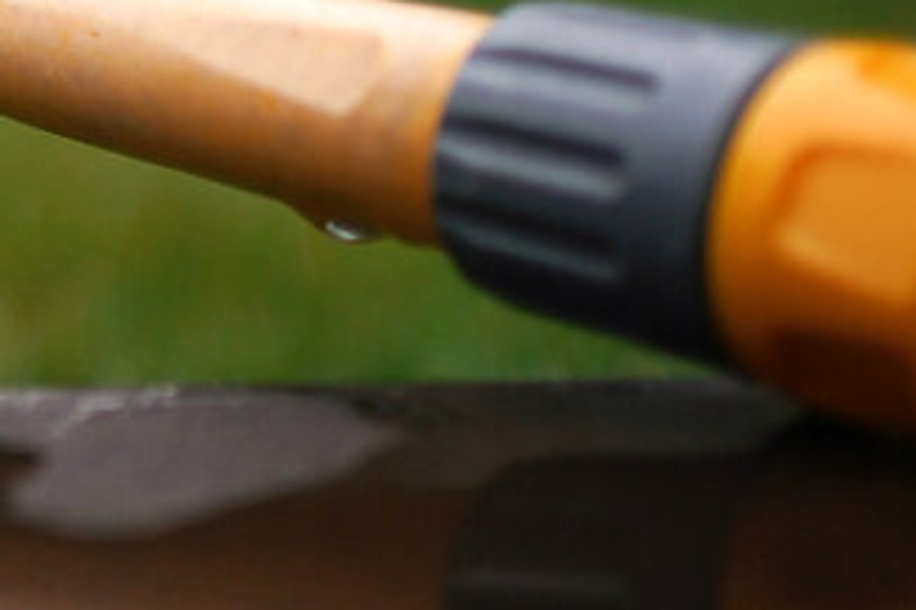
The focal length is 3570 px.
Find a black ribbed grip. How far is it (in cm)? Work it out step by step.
Location: (594, 164)
Endpoints: (563, 319), (627, 12)
Span in the image = sqrt((627 - 563)**2 + (319 - 12)**2) = 314 px
Actual span ~ 3.4 cm
Depth = focal length * actual span / span in the image = 3570 * 3.4 / 314 = 38.7 cm
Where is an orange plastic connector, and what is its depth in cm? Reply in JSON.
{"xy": [214, 71], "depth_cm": 41.6}
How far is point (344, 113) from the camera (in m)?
0.407
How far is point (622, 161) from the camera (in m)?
0.384
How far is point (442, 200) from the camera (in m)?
0.401
